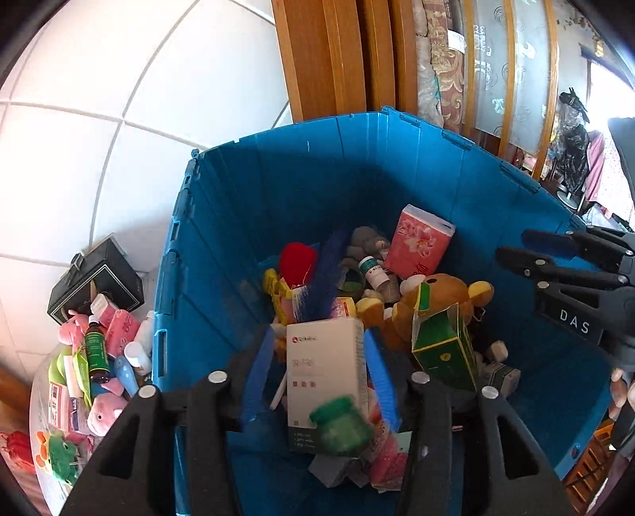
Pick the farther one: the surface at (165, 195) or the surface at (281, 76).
the surface at (165, 195)
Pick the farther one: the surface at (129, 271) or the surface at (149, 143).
the surface at (129, 271)
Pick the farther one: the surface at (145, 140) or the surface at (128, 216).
the surface at (128, 216)
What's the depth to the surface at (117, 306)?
49.6 cm
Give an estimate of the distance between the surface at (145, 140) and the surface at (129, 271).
36.7 cm
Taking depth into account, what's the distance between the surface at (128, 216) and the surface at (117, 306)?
25.1 cm
